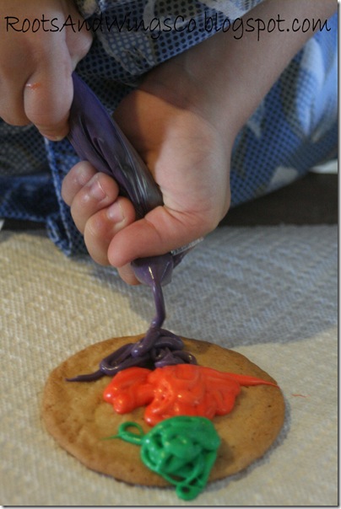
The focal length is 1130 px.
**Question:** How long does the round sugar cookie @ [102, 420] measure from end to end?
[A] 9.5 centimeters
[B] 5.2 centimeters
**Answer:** [A]

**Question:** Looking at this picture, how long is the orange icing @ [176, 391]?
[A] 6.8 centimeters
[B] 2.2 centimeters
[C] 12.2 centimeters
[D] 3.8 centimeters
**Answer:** [A]

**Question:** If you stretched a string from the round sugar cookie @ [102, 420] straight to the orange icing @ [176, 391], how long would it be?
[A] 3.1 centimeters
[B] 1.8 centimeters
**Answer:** [A]

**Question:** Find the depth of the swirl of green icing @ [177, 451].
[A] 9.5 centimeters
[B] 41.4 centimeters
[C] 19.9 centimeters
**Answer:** [B]

